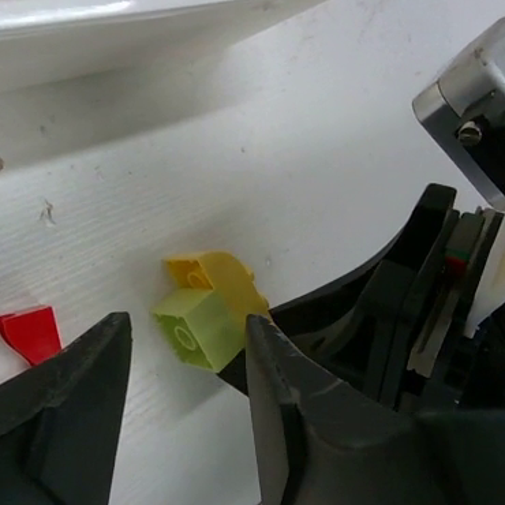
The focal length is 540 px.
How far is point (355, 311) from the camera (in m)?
0.16
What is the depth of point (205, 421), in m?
0.27
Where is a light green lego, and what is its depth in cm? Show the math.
Position in the image: (199, 326)
Edge pixels: (177, 291), (225, 366)
Span in pixels = √((225 − 177)² + (366 − 291)²) = 89 px
Physical span ≈ 4.1 cm
Distance from the camera = focal length × physical span / span in pixels = 540 × 4.1 / 89 = 24.9 cm
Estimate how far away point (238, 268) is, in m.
0.24
